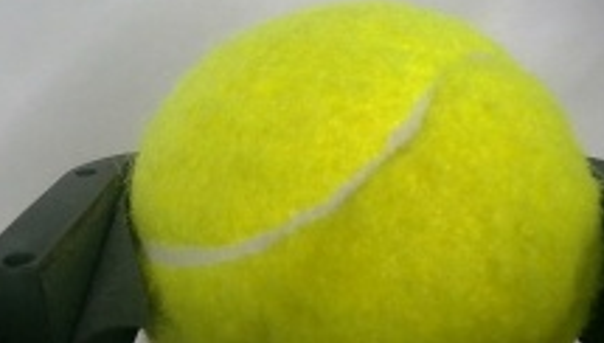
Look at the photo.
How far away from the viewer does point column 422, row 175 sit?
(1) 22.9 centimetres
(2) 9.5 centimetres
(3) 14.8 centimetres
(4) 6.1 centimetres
4
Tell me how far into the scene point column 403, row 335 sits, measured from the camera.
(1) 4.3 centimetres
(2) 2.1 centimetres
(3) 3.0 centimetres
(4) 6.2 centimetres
4
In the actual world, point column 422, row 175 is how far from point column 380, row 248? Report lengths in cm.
0.9 centimetres.
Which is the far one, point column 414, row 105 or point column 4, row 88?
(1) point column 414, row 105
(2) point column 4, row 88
2
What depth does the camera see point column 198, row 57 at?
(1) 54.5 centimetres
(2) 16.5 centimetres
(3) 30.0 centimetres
2
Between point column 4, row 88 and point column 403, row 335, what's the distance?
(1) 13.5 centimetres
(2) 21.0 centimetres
1
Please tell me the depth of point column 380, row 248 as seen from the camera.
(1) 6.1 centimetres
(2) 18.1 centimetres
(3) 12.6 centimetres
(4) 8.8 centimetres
1
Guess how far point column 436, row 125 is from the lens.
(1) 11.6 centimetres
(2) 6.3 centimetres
2
